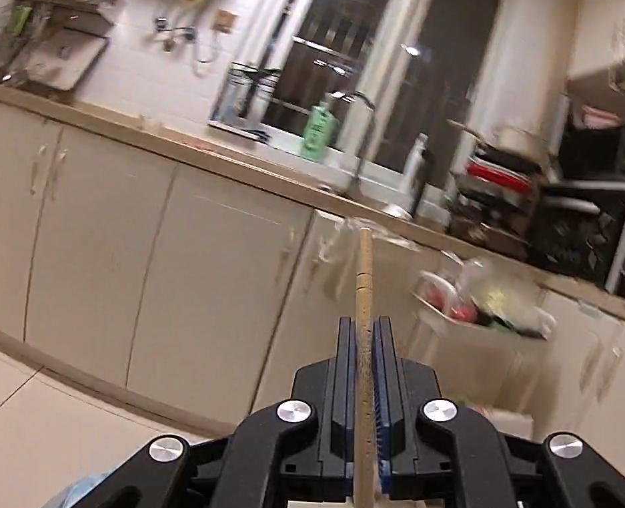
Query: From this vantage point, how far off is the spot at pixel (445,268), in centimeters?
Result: 99.6 cm
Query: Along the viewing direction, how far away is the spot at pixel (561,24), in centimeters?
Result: 151.0 cm
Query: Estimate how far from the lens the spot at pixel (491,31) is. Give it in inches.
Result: 65.1 in
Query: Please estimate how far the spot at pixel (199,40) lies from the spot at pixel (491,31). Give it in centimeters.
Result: 137.0 cm
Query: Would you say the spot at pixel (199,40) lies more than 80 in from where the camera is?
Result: No
